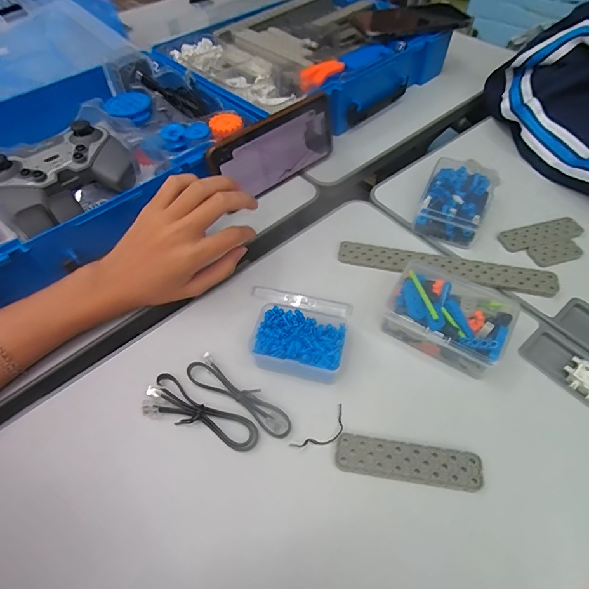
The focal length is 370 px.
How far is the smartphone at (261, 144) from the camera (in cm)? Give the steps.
Edge pixels: (211, 174), (329, 110)
Real size across the view: about 14.9 cm
Size in pixels = sqrt((329 - 211)^2 + (174 - 110)^2) = 134 px
Distance = focal length * real size / size in pixels = 370 * 14.9 / 134 = 41.1 cm
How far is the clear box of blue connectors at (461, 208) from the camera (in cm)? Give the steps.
Edge pixels: (472, 160), (438, 242)
Real size across the view: about 9.5 cm
Size in pixels = sqrt((472 - 438)^2 + (242 - 160)^2) = 89 px
Distance = focal length * real size / size in pixels = 370 * 9.5 / 89 = 39.5 cm
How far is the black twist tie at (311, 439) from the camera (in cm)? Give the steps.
Edge pixels: (289, 446), (342, 404)
Real size across the view: about 5.0 cm
Size in pixels = sqrt((342 - 289)^2 + (446 - 404)^2) = 68 px
Distance = focal length * real size / size in pixels = 370 * 5.0 / 68 = 27.2 cm
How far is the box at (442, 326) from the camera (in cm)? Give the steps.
Edge pixels: (394, 287), (507, 344)
Real size across the view: about 10.7 cm
Size in pixels = sqrt((507 - 394)^2 + (344 - 287)^2) = 127 px
Distance = focal length * real size / size in pixels = 370 * 10.7 / 127 = 31.2 cm
